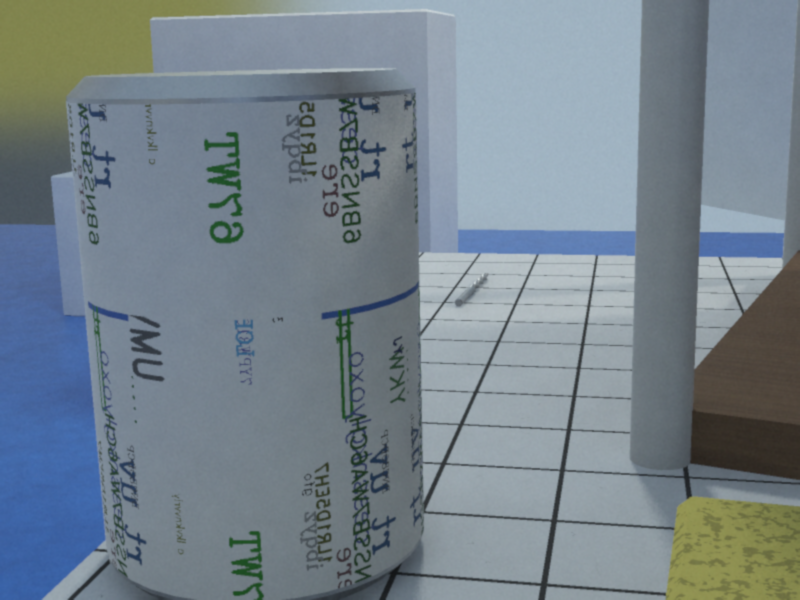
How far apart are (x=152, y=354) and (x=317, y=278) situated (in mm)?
36

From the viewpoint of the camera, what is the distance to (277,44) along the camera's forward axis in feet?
6.56

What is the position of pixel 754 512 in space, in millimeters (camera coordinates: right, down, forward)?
(60, 36, 183)

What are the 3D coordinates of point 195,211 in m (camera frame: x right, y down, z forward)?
(-0.038, -0.017, 0.201)

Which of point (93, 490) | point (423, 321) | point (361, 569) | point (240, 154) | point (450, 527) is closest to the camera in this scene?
point (240, 154)

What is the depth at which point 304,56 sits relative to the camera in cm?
199.4

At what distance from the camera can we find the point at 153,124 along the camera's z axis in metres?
0.20

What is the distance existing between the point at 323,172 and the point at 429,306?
0.956 ft

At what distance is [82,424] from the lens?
2.36m

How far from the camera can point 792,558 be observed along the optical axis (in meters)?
0.17

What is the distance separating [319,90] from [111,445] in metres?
0.09

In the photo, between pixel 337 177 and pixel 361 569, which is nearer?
pixel 337 177

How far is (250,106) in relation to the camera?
197 millimetres

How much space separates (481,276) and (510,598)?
1.065ft

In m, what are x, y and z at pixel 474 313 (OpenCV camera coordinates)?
(0.033, 0.006, 0.478)

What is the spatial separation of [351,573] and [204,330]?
6.1 centimetres

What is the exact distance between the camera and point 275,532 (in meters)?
0.22

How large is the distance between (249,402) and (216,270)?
0.088ft

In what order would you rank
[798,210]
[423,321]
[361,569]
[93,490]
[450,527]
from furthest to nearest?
[93,490] > [798,210] > [423,321] > [450,527] > [361,569]

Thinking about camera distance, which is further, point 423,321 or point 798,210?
point 798,210

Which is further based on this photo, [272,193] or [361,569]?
[361,569]

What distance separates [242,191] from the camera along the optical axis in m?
0.20

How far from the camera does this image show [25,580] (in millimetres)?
1652
